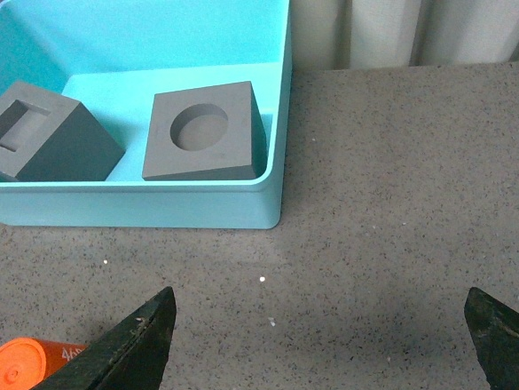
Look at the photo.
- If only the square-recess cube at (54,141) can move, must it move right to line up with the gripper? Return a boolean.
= True
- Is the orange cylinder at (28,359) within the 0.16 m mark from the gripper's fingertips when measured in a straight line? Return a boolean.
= False
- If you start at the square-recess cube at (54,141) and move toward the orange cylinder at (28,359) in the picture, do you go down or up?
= down
